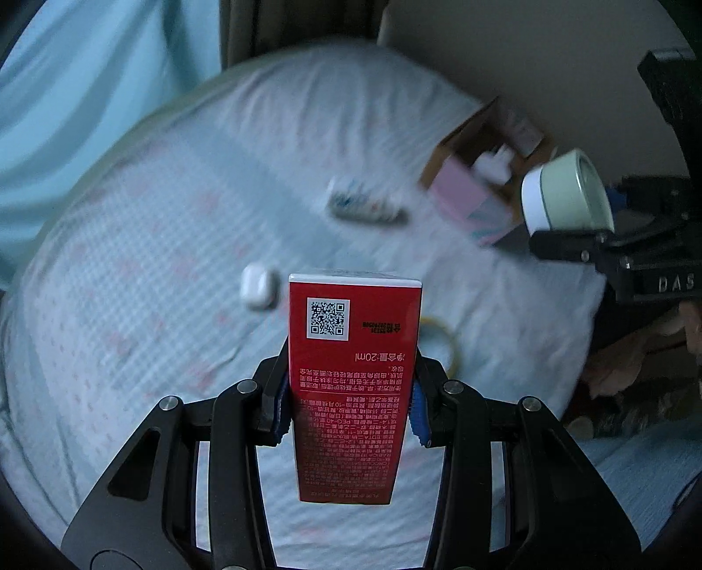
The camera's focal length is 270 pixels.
I'm checking: the point at 307,241 further than 20 in from the camera? Answer yes or no.
No.
In this picture, how far from the camera is the point at 516,273 (inches)? Round it.
Approximately 16 in.
Range to the point at 136,331 (inches)? Round it.
Approximately 11 in.
Which one is closer up, the point at 293,159 or the point at 410,369?
The point at 410,369.
Camera distance of the point at 320,178 (inches)? Round it.
Approximately 16 in.
I want to know how far the point at 148,208 is from the camera. (in inches) Round it.
Approximately 14 in.
The point at 136,331 to the point at 307,241, how far (inches)? Round it.
Approximately 11 in.
